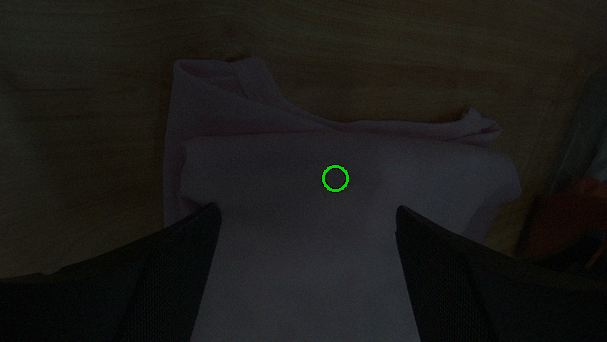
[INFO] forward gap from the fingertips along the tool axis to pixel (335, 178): 3.1 cm
